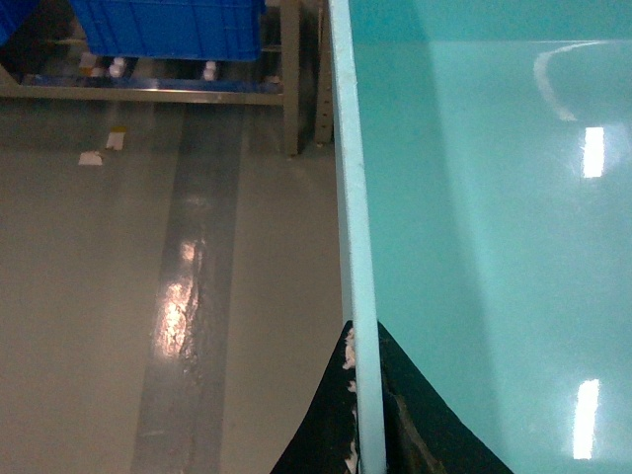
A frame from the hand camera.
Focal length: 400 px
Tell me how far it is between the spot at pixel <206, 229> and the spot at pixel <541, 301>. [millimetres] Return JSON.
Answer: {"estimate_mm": 1002}
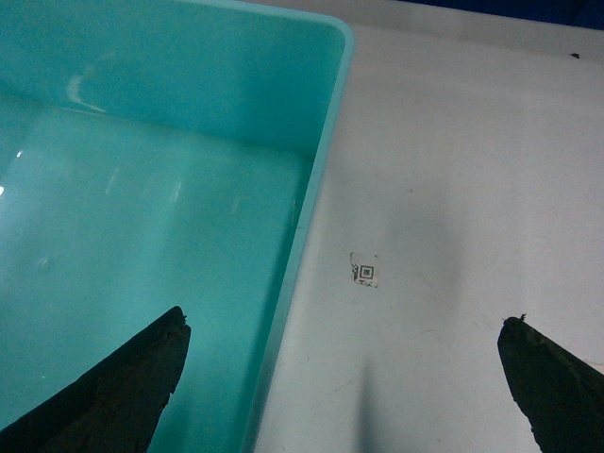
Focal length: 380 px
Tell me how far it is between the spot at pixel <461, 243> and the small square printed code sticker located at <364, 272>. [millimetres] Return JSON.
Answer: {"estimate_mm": 62}
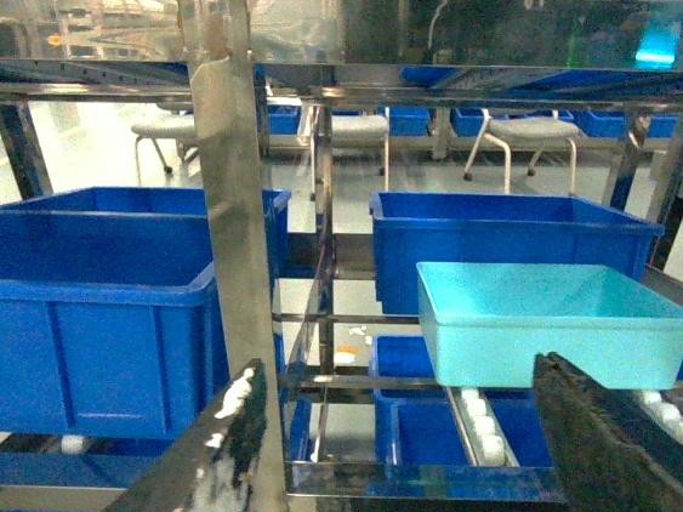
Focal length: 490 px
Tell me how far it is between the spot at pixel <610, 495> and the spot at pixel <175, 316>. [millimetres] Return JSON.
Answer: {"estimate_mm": 425}
